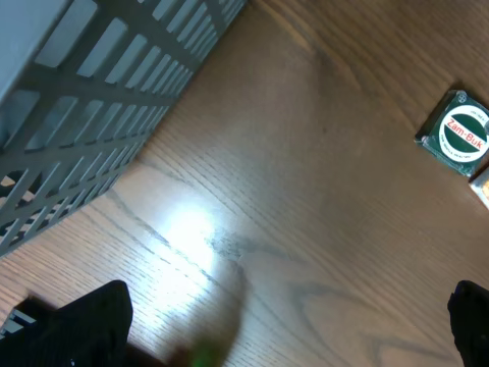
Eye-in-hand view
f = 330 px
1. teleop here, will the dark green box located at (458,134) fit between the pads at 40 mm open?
No
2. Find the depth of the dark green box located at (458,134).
About 12.9 in from the camera.
